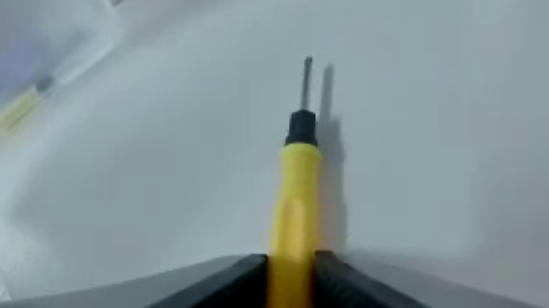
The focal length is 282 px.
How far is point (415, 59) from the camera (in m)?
0.174
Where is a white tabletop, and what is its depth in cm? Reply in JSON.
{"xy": [514, 139], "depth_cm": 12.3}
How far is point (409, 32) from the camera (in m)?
0.192
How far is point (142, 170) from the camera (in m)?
0.172
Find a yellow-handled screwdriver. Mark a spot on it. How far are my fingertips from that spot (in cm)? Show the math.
Where the fingertips would meet: pixel (272, 250), depth ≈ 10.7 cm
Yellow-handled screwdriver: pixel (295, 194), depth ≈ 12.1 cm
Forward = object depth - fingertip depth = 12.1 - 10.7 = 1.4 cm
Right of the fingertips ≈ 0.9 cm
Down from the fingertips ≈ -1.9 cm
Straight-line distance = √(forward² + right² + down²) = √(1.4² + 0.9² + (-1.9)²) = 2.5 cm
